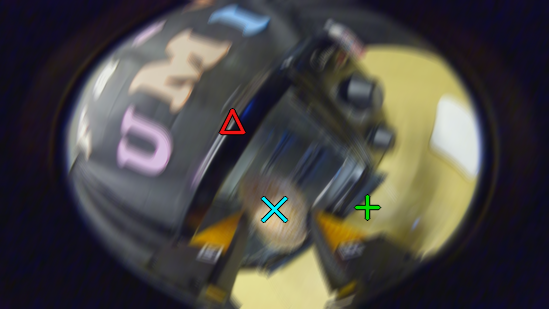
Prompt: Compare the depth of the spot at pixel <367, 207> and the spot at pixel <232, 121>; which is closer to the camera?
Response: spot at pixel <232, 121>

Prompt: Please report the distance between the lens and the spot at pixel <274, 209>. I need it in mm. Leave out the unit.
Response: 114

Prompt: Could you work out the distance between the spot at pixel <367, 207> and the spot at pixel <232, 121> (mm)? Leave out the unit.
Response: 194

